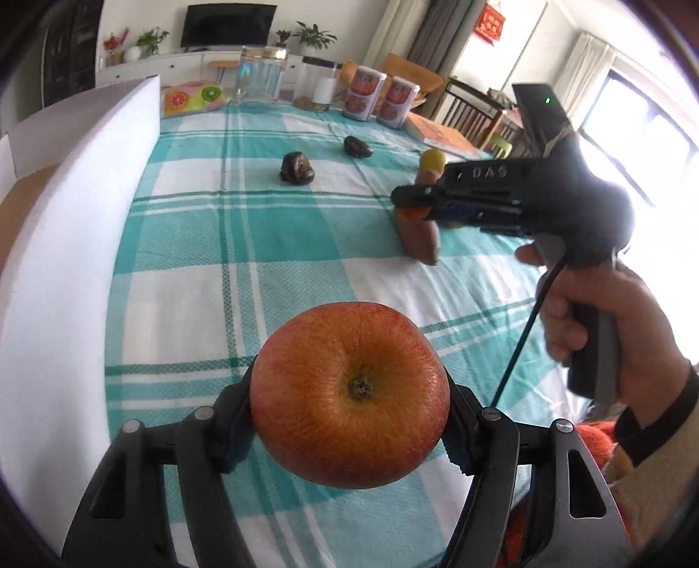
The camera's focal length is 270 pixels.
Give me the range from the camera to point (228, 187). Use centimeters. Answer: 24.8
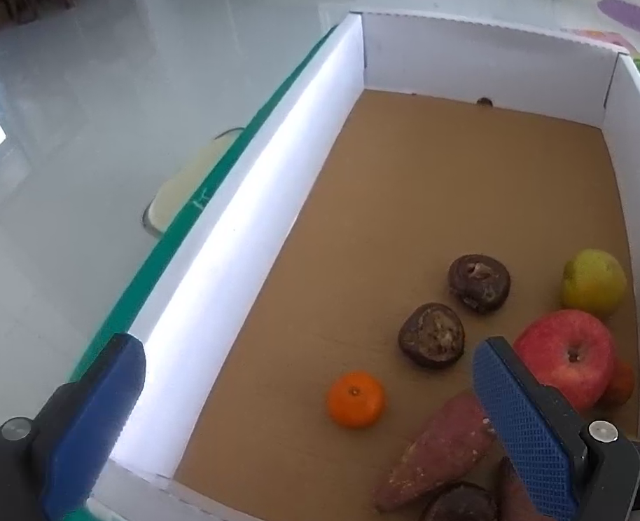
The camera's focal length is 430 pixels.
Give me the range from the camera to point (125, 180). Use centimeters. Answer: 133.6
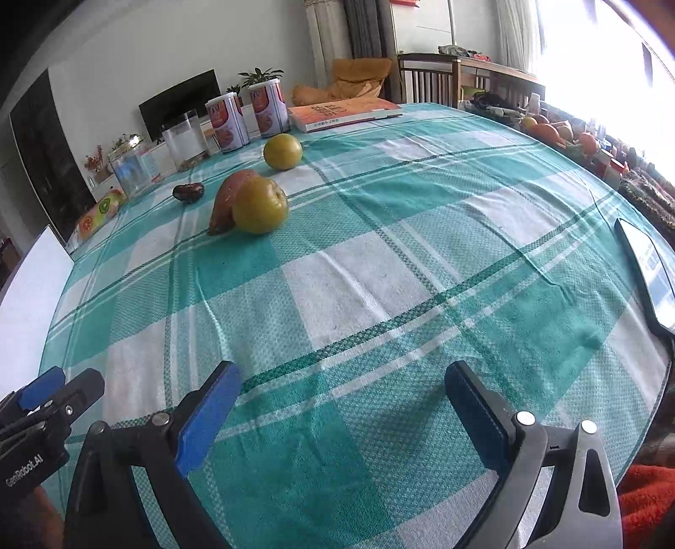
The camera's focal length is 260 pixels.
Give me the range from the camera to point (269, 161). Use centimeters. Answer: 28.9
